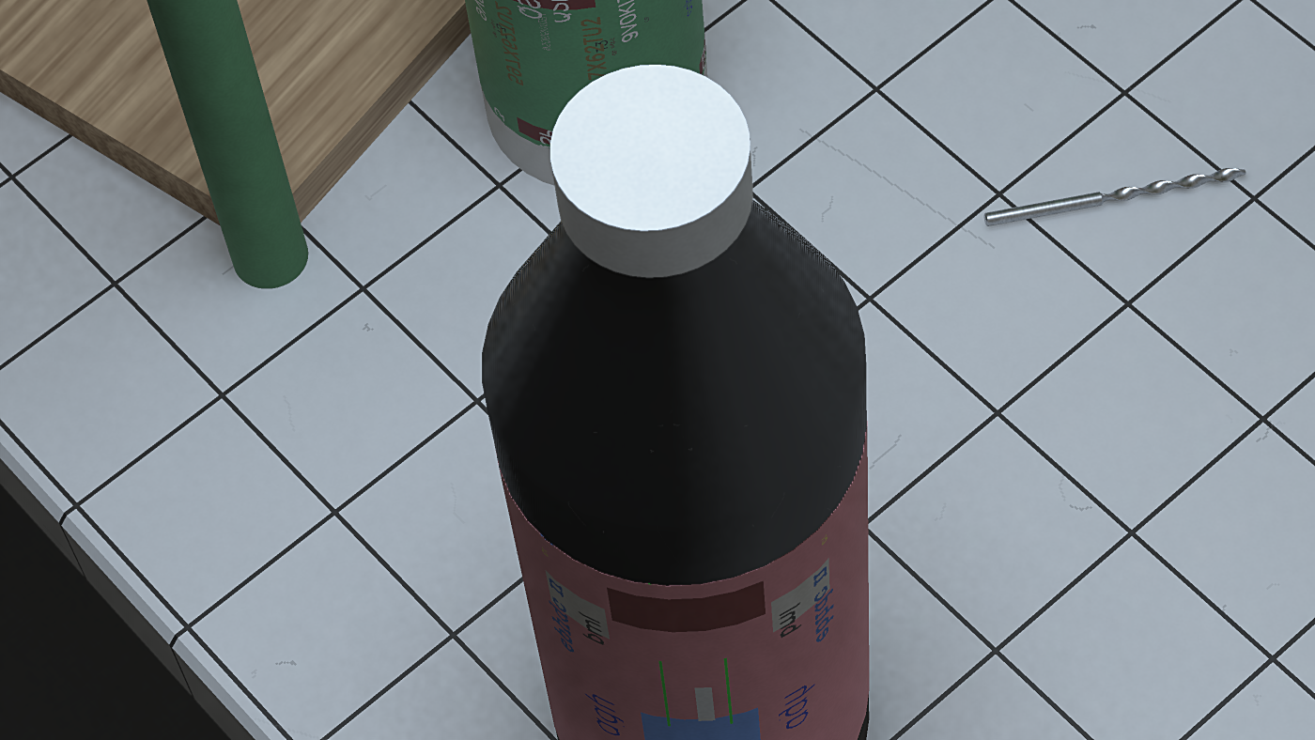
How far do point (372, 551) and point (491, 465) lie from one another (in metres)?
0.032

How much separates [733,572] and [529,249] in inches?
7.76

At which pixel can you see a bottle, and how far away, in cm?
(683, 435), 50.5 cm

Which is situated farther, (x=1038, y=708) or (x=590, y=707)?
(x=1038, y=708)

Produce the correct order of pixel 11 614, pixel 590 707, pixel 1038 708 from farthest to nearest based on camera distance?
1. pixel 11 614
2. pixel 1038 708
3. pixel 590 707

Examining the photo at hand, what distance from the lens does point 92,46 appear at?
0.735 meters

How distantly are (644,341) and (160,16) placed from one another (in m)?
0.177

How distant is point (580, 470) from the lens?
1.685 feet

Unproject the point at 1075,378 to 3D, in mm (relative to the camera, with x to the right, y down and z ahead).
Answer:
(90, 2, 689)

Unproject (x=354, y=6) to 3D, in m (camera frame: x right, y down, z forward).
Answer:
(-0.070, -0.084, 0.737)

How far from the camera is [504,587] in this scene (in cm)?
67.2

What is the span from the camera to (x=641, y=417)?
0.503 metres

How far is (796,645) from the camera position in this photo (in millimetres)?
566

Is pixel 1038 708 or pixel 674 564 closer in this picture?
pixel 674 564

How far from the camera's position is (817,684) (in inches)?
23.10

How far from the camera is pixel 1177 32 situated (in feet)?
2.407

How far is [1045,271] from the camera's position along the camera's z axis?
703mm

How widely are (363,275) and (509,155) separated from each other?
0.044 m
